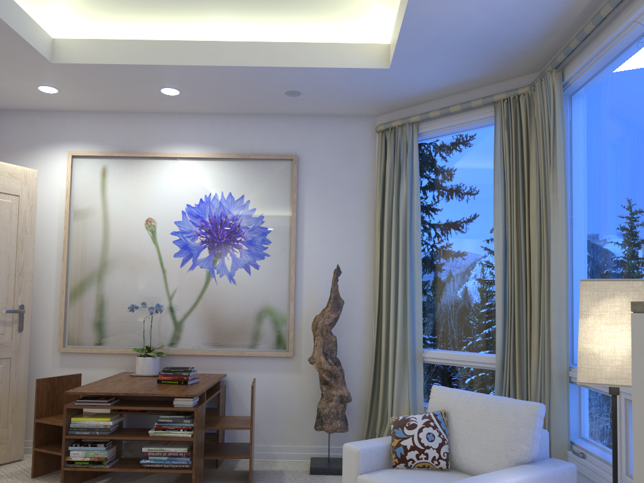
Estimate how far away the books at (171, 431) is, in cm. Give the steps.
Edge pixels: (148, 431), (193, 433)
True size ≈ 25.4 cm
Size in the image = √((193 − 148)² + (433 − 431)²) = 45 px
Focal length ≈ 560 px
Depth = focal length × true size ÷ size in the image = 560 × 25.4 ÷ 45 = 316.1 cm
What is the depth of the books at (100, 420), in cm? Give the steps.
Edge pixels: (71, 419), (122, 419)
True size ≈ 29.7 cm
Size in the image = 122 − 71 = 51 px
Depth = focal length × true size ÷ size in the image = 560 × 29.7 ÷ 51 = 326.1 cm
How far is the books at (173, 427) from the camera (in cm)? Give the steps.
Edge pixels: (153, 427), (193, 428)
True size ≈ 22.7 cm
Size in the image = √((193 − 153)² + (428 − 427)²) = 40 px
Depth = focal length × true size ÷ size in the image = 560 × 22.7 ÷ 40 = 317.8 cm
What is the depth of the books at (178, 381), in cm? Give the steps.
Edge pixels: (157, 383), (199, 381)
True size ≈ 26.6 cm
Size in the image = √((199 − 157)² + (383 − 381)²) = 42 px
Depth = focal length × true size ÷ size in the image = 560 × 26.6 ÷ 42 = 354.7 cm
